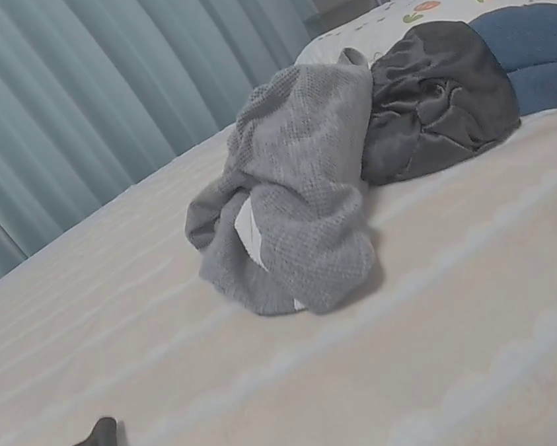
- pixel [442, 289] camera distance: 197 mm
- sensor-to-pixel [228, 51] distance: 1308 mm
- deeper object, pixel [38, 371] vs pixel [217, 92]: Pixel [217, 92]
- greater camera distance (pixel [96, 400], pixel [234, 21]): Pixel [234, 21]
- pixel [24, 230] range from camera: 1141 mm
